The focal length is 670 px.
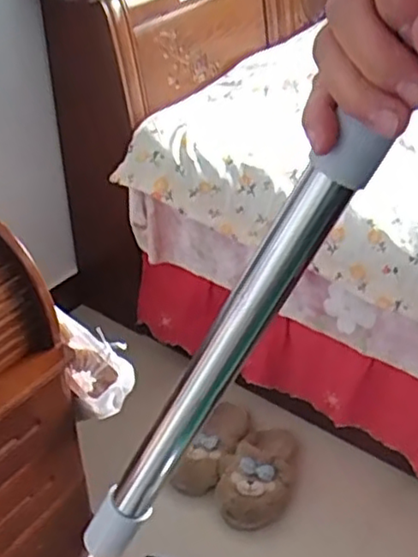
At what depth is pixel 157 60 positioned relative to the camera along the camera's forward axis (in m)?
1.428

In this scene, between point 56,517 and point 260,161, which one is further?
point 260,161

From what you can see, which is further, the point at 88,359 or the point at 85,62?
the point at 85,62

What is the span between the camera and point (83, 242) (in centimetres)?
164.7

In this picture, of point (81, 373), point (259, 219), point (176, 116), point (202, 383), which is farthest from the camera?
point (176, 116)

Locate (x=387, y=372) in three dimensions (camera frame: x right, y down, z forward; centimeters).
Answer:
(33.5, 17.6, 125.0)

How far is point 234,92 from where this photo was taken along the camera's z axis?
1508 mm

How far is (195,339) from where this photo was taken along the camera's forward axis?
150.9 cm

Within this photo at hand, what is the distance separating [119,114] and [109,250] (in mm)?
377

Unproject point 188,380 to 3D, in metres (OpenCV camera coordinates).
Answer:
(-0.011, 0.054, 0.354)

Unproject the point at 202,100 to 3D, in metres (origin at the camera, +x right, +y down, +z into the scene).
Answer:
(-0.014, -0.375, 1.464)

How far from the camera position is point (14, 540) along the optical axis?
1.021 meters

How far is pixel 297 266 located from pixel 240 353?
55 millimetres

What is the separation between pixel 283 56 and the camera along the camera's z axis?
160.7cm

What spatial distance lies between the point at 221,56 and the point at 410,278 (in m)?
0.754

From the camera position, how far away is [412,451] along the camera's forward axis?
4.317 ft

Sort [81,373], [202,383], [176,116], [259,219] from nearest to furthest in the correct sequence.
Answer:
[202,383], [81,373], [259,219], [176,116]

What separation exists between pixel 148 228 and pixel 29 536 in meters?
0.642

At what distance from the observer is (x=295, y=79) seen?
155.5 cm

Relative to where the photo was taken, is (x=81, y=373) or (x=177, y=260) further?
(x=177, y=260)

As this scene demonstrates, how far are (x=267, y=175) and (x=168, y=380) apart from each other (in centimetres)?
54.4

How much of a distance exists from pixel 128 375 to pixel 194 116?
1.975 ft

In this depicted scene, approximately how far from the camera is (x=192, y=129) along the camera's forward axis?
53.61 inches
